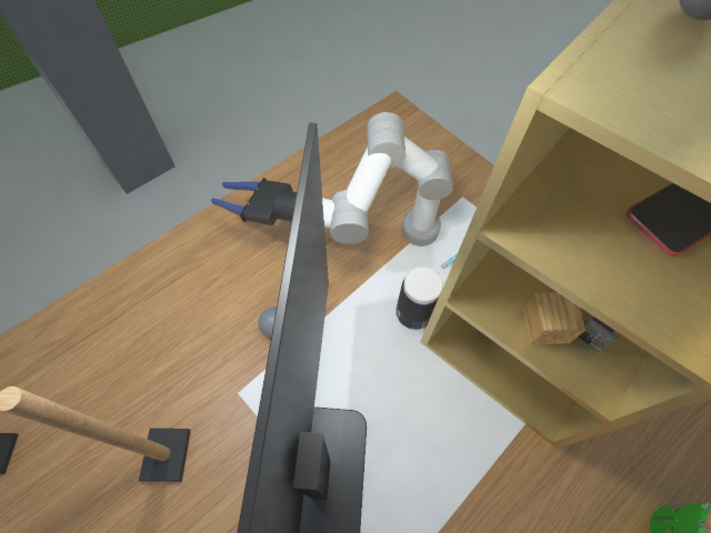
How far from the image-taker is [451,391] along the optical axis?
797 mm

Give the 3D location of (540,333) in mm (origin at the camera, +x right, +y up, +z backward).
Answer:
(243, -88, -600)

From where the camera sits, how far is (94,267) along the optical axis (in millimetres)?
1846

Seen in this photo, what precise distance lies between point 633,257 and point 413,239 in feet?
1.536

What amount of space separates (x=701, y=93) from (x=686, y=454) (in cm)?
66.8

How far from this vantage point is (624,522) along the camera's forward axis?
706mm

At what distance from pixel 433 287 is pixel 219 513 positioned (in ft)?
1.594

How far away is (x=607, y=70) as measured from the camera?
0.354 meters

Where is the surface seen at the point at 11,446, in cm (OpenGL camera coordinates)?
(-55.2, -29.0, -73.4)

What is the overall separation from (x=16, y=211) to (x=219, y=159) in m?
0.883

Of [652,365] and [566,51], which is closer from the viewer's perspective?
[566,51]

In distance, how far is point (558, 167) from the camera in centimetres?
54.8

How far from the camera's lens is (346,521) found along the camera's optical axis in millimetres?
690

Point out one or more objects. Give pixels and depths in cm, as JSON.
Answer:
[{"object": "jar", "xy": [418, 297], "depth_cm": 74.4}, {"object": "cube", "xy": [552, 319], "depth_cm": 59.4}]

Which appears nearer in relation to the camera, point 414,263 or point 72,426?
point 72,426

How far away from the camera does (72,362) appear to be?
0.811 meters

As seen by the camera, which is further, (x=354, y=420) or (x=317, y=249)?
(x=354, y=420)

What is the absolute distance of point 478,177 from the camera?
1.033 m
